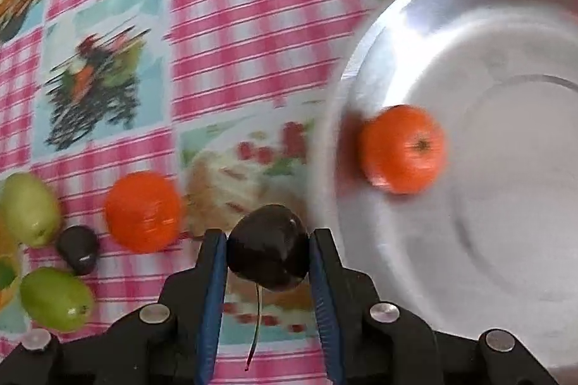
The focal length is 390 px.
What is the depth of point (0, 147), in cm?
25.9
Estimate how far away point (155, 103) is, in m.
0.225
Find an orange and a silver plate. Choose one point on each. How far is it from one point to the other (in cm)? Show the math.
Orange: at (399, 147), depth ≈ 14.9 cm
Silver plate: at (551, 85), depth ≈ 16.2 cm
Gap in the image plane ≈ 10.3 cm
Depth gap = 16.2 − 14.9 = 1.3 cm
Total distance = √(gap in the image plane² + depth gap²) = √(10.3² + 1.3²) = 10.4 cm
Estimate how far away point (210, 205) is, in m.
0.196
